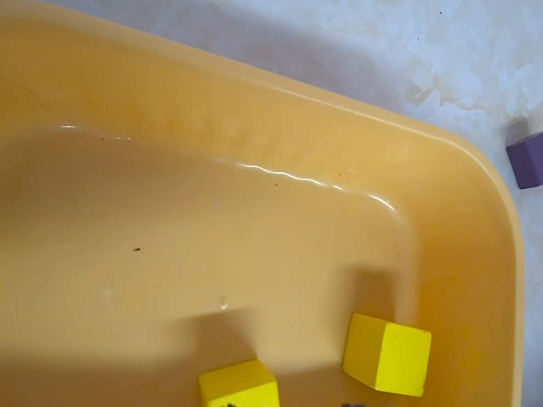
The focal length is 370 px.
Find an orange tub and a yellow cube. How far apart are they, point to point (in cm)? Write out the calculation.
Orange tub: pixel (67, 212), depth ≈ 15.9 cm
Yellow cube: pixel (388, 349), depth ≈ 17.5 cm
Difference across the image ≈ 15.6 cm
Depth difference = 17.5 - 15.9 = 1.6 cm
Total distance = √(difference across the image² + depth difference²) = √(15.6² + 1.6²) = 15.7 cm
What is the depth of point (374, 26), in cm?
23.1
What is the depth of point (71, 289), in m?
0.157
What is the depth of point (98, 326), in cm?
16.0
